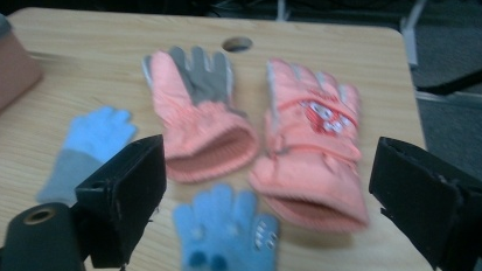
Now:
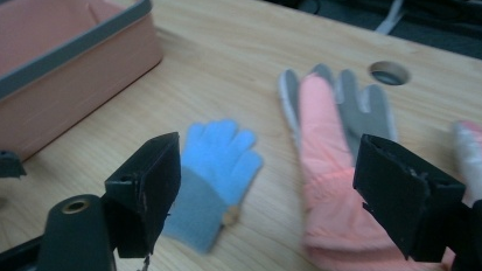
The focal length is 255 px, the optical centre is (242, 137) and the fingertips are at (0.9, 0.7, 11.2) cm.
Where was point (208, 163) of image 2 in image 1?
[88, 141]
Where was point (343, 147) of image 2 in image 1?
[185, 95]
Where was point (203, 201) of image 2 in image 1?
[84, 168]
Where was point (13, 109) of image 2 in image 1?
out of view
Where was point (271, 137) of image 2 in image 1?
[144, 111]
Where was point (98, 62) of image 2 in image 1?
out of view
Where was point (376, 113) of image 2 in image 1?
[219, 72]
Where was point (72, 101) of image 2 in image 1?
out of view
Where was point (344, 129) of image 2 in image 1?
[188, 84]
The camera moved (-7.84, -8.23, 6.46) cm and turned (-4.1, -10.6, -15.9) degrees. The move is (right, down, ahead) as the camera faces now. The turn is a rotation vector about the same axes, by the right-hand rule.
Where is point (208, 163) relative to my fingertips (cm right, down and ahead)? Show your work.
Same point in image 1: (88, 141)
Lens distortion: small
With the camera's turn undone = (88, 141) rotated by (4.1, 10.6, 15.9) degrees = (152, 90)
Disparity in y = 90 − 163 = -73 px
Pixels from centre = 90 − 137 = -47 px
Depth = (focal length × move down − pixels from centre × move ahead) ÷ disparity = (255 × (-8.23) − (-47) × 6.46) ÷ (-73) = (-2098.65 − (-303.62)) ÷ (-73) = -1795.03 ÷ (-73) = 24.6 cm
Right of the camera = (x − centre x) × depth ÷ focal length = (208 − 242) × 24.6 ÷ 255 = -3.3 cm
Down from the camera = (y − centre y) × depth ÷ focal length = (163 − 137) × 24.6 ÷ 255 = 2.5 cm
Offset = (right, down, depth) − fingertips = (-3.3, 2.5, 24.6) − (0.9, 0.7, 11.2) = (-4.2, 1.8, 13.4) cm
Would closing now pinch that exact spot? no
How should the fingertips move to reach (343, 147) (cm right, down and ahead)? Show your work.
Same point in image 1: (185, 95)
Lens distortion: small
With the camera's turn undone = (185, 95) rotated by (4.1, 10.6, 15.9) degrees = (248, 70)
Disparity in x = 248 − 343 = -95 px
Pixels from centre = 248 − 242 = 6 px
Depth = (focal length × move right − pixels from centre × move ahead) ÷ disparity = (255 × (-7.84) − 6 × 6.46) ÷ (-95) = (-1999.2 − 38.76) ÷ (-95) = -2037.96 ÷ (-95) = 21.5 cm
Right of the camera = (x − centre x) × depth ÷ focal length = (343 − 242) × 21.5 ÷ 255 = 8.5 cm
Down from the camera = (y − centre y) × depth ÷ focal length = (147 − 137) × 21.5 ÷ 255 = 0.8 cm
Offset = (right, down, depth) − fingertips = (8.5, 0.8, 21.5) − (0.9, 0.7, 11.2) = (7.6, 0.1, 10.3) cm
Would closing now pinch that exact spot? no
